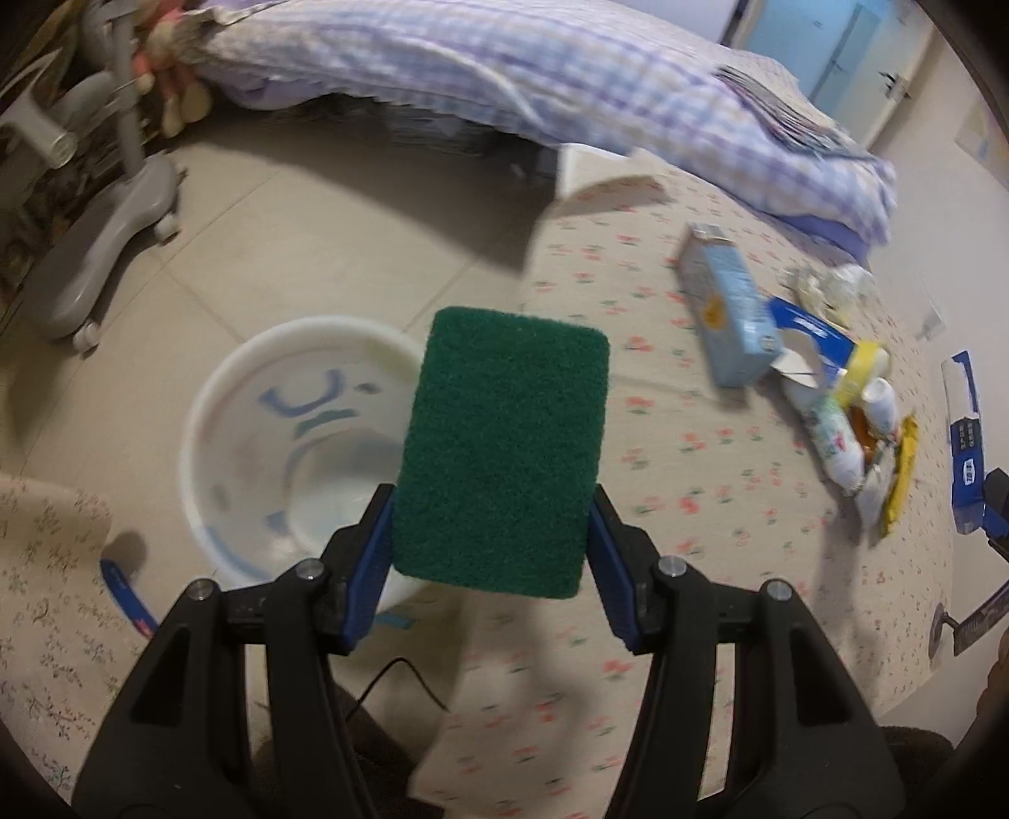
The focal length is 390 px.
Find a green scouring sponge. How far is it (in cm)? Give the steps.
Location: (505, 448)
Endpoints: (479, 590), (522, 314)
Span in the image = sqrt((522 - 479)^2 + (590 - 314)^2) = 279 px
True span: about 8.1 cm
Distance from the camera = focal length * true span / span in the image = 390 * 8.1 / 279 = 11.3 cm
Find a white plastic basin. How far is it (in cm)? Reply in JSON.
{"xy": [253, 435], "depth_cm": 26.1}
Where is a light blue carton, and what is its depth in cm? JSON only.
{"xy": [726, 315], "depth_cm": 21.6}
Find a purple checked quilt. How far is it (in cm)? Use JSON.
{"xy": [568, 82], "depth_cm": 39.0}
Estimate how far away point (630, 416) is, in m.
0.224
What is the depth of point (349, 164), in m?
0.764
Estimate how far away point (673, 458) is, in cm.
21.3
